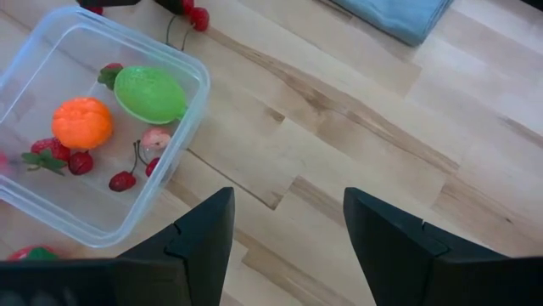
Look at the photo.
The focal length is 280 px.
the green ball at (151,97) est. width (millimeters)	65
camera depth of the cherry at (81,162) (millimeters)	266
